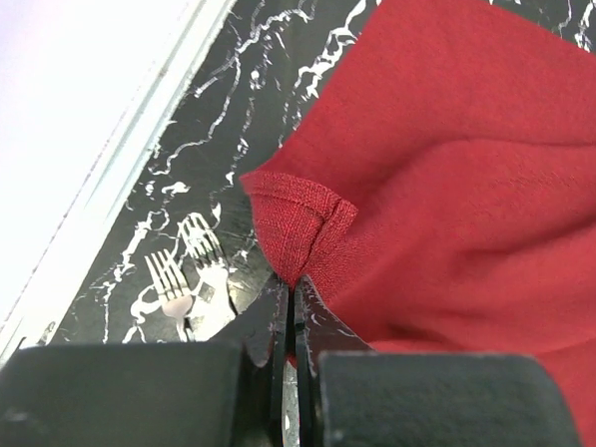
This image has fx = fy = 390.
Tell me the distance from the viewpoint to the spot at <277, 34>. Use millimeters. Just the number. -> 385
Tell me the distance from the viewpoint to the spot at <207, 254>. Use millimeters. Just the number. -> 343
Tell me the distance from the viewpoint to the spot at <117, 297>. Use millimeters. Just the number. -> 334
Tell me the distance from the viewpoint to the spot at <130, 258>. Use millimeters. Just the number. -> 340
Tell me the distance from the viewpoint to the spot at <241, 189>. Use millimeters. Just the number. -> 356
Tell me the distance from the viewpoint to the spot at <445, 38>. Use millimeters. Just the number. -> 387
